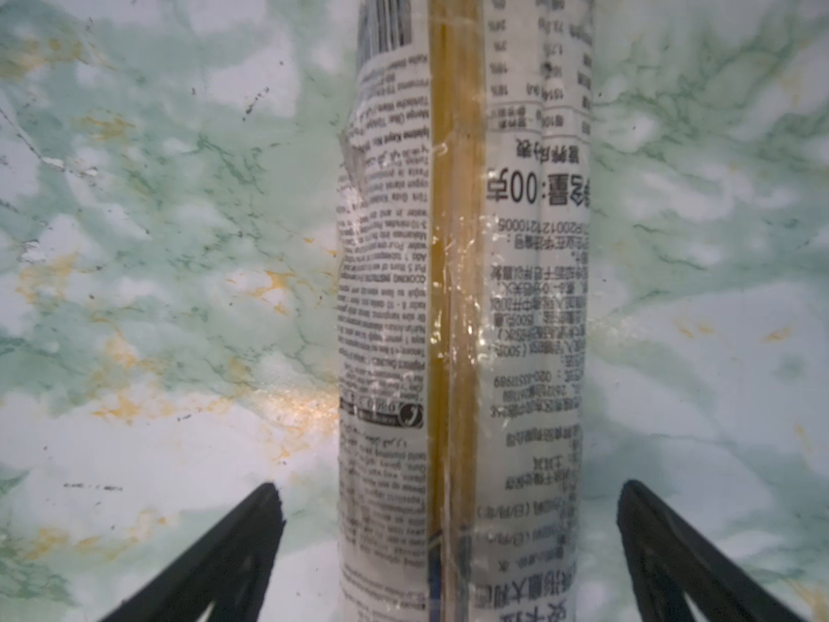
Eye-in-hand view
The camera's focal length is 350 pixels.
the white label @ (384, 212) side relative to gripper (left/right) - Left.
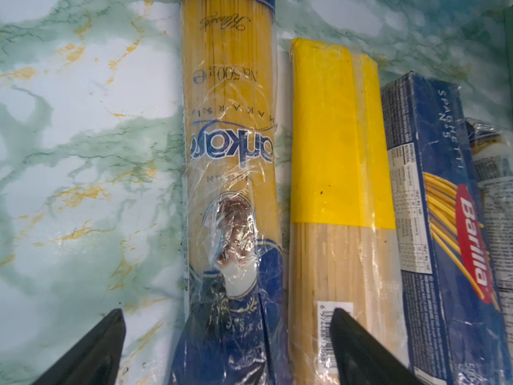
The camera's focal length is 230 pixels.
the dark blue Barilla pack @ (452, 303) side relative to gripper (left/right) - Right.
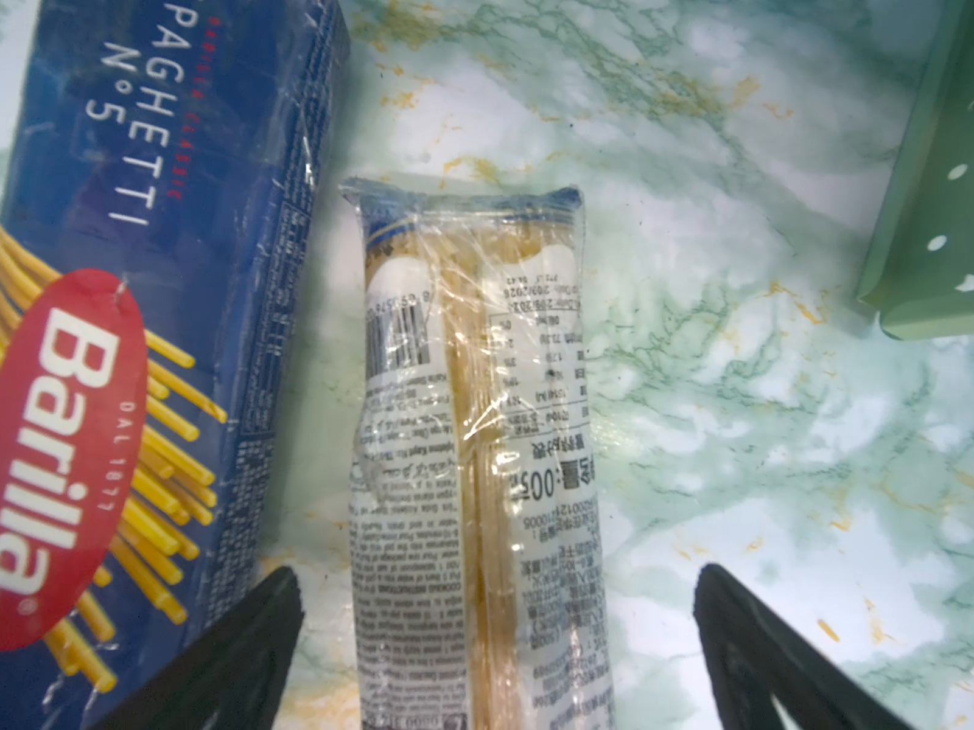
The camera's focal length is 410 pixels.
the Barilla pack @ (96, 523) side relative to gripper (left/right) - Left.
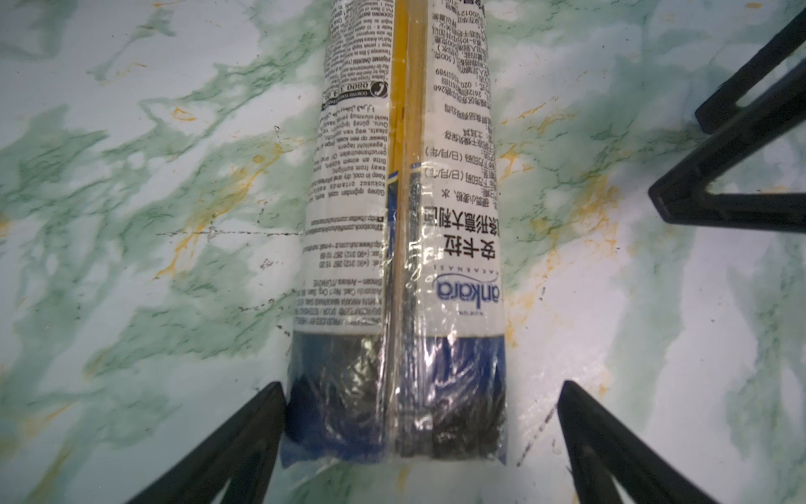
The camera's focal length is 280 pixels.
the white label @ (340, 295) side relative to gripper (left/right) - Left.
